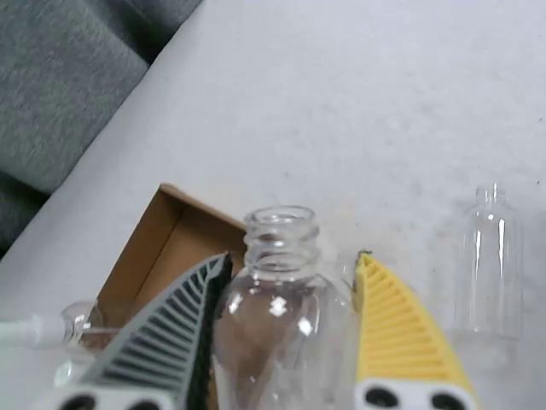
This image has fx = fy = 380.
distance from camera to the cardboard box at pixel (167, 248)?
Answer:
~0.363 metres
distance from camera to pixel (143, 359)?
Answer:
~0.085 metres
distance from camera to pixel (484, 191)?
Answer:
~0.317 metres
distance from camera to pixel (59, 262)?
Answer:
~0.395 metres
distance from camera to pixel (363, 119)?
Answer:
~0.361 metres
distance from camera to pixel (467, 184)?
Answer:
~0.322 metres
